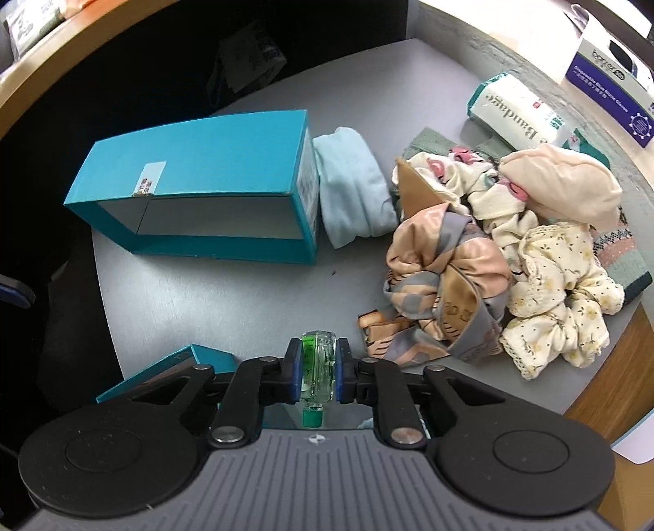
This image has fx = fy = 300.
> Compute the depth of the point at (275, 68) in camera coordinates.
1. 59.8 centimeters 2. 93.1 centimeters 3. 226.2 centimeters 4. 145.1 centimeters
1
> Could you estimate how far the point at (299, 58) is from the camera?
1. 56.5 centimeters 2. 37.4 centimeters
1
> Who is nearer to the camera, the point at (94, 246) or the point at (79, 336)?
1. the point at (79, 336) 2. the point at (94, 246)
2
